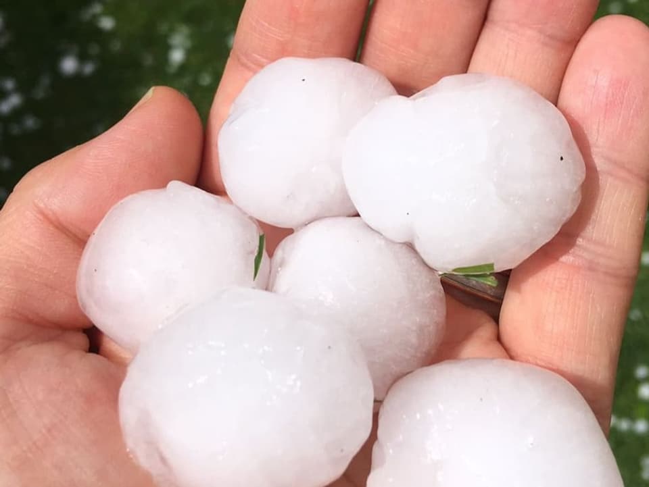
Query: Please report the distance between the lens and the green leaf near x=259, y=254. Round it.
Result: 20 cm.
Query: Which is nearer to us in this shot, the point at x=202, y=369 or the point at x=234, y=182?
Result: The point at x=202, y=369.
Query: What is the distance between the camera and the round ice ball near x=466, y=171? Round it.
Result: 19 cm.
Query: how far away is the point at x=258, y=117 from the camera in this shot
Round it.
Result: 20 cm.
Query: Camera distance of the point at x=543, y=73? Round it.
Result: 21 cm.
Query: What's the length of the vector from the green leaf near x=259, y=254 to the round ice ball near x=466, y=171? Round it.
Result: 4 cm.
